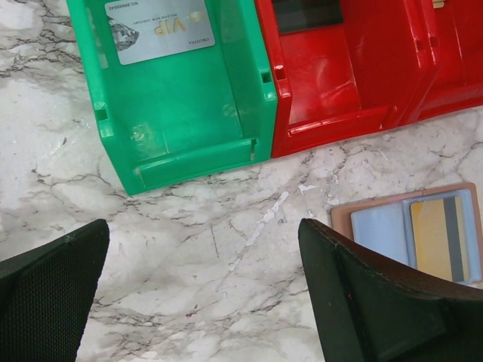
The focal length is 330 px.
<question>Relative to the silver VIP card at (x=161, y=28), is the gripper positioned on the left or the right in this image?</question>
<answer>right</answer>
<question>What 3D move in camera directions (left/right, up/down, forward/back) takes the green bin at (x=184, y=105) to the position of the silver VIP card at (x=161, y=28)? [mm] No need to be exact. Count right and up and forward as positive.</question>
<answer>(-20, 67, -4)</answer>
